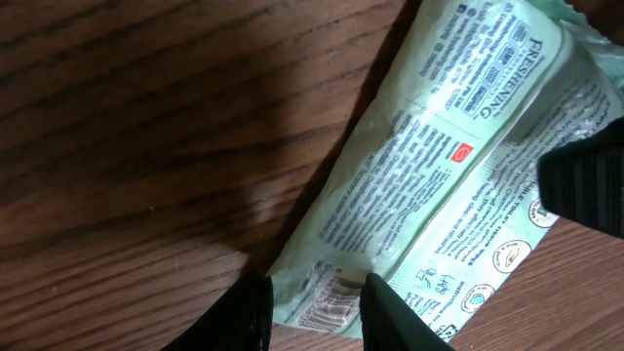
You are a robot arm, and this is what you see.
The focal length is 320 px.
### How much reach is still needed along the approach axis to get level with the packet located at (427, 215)? Reply in plain English.
Close to 0.011 meters.

### Tell me the sideways distance I'd have to cover to line up with the packet. Reply in plain English.
Probably 0.036 meters right.

### Which direction, up or down in its own view, must the hand go to point right at the packet? Reply in plain English.
Up in the wrist-cam view.

